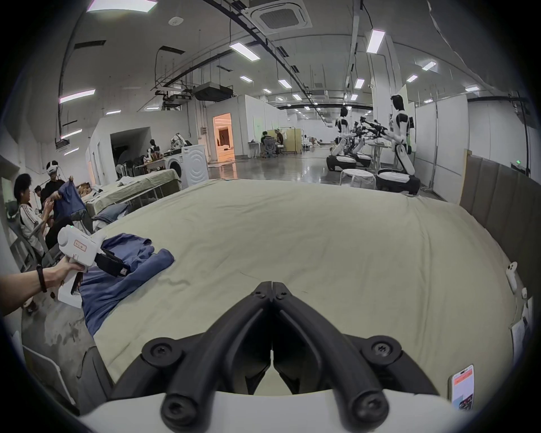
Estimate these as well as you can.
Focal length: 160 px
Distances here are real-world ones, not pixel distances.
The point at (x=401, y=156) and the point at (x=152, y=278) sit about 284 centimetres from each other.
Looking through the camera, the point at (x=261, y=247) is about 41 centimetres away.
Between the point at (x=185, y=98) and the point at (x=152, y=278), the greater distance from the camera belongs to the point at (x=185, y=98).
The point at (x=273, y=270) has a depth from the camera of 34 centimetres.
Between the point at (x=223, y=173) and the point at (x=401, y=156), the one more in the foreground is the point at (x=401, y=156).
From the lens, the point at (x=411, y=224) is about 45 centimetres away.
